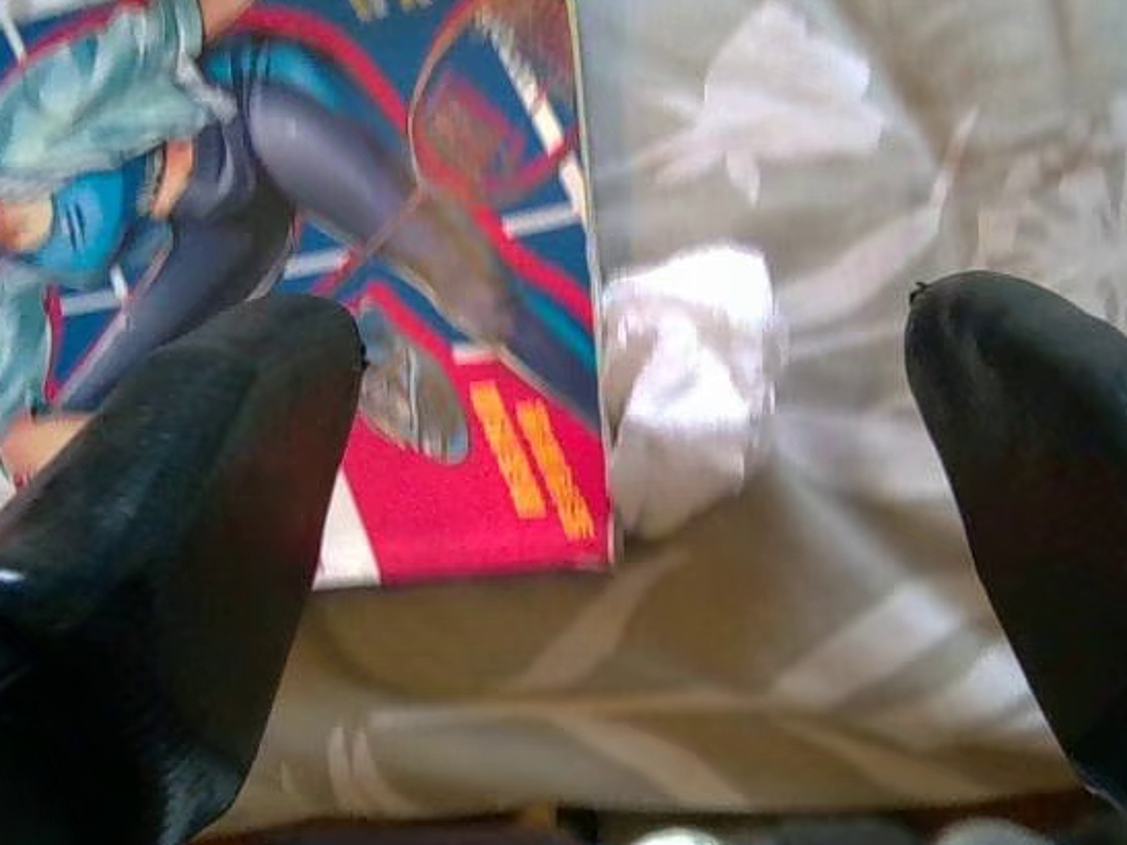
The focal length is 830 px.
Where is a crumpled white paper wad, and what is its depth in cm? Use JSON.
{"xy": [680, 382], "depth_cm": 15.7}
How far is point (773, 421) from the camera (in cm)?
16.1
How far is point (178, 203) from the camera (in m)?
0.17
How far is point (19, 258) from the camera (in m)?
0.18
